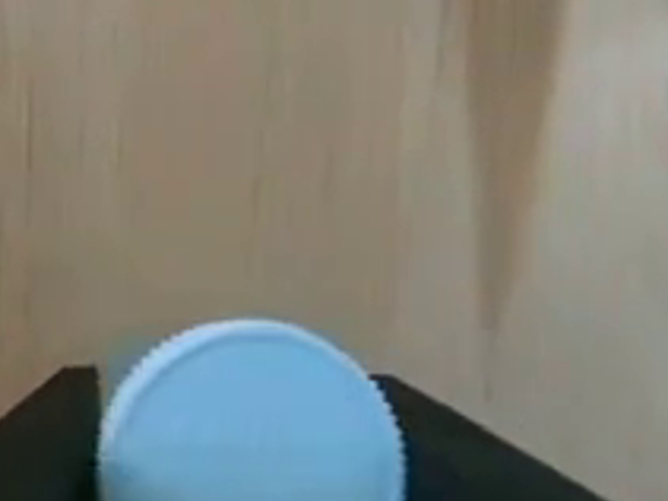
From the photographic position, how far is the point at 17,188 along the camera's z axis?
0.469 ft

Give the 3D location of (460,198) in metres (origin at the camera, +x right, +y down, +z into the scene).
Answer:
(0.020, -0.008, 0.173)

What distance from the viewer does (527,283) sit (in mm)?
177

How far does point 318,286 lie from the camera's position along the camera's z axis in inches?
6.36

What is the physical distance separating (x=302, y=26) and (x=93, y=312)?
5.6 centimetres

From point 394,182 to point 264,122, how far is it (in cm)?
2.4

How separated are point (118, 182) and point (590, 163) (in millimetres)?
82

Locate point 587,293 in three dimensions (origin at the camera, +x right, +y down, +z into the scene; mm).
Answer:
(41, 7, 182)

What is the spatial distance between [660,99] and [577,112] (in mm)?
17

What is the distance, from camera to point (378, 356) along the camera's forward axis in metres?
0.165

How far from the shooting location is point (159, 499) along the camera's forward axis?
9.0 centimetres

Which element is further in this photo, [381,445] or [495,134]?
[495,134]

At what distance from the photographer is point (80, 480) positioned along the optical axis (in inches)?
3.48

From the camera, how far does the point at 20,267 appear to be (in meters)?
0.142

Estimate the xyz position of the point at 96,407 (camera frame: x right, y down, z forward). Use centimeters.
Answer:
(-2.3, 1.5, 9.7)

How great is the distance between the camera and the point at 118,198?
0.149m

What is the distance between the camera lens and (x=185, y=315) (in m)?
0.152
